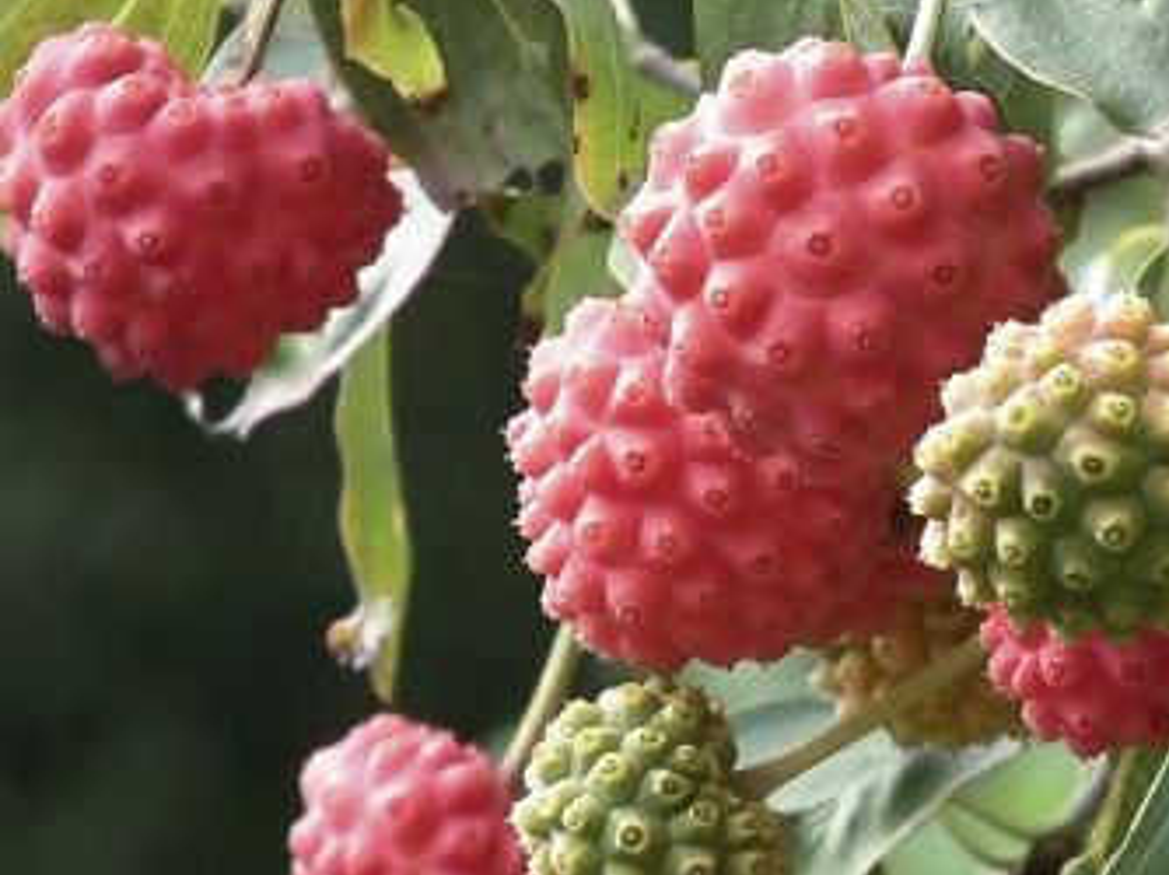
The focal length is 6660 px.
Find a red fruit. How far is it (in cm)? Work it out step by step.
Pixel: (834, 246)
Edge pixels: (687, 407), (974, 96)
Apparent size = √((974 − 687)² + (407 − 96)²) = 423 px
True size ≈ 2.4 cm
Depth = focal length × true size / apparent size = 6660 × 2.4 / 423 = 37.8 cm
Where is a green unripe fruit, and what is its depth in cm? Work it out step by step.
Pixel: (1083, 474)
Edge pixels: (1048, 309), (1121, 638)
Apparent size = √((1121 − 1048)² + (638 − 309)²) = 337 px
True size ≈ 1.9 cm
Depth = focal length × true size / apparent size = 6660 × 1.9 / 337 = 37.5 cm
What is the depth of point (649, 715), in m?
0.423
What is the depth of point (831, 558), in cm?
39.6
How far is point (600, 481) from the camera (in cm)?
40.0
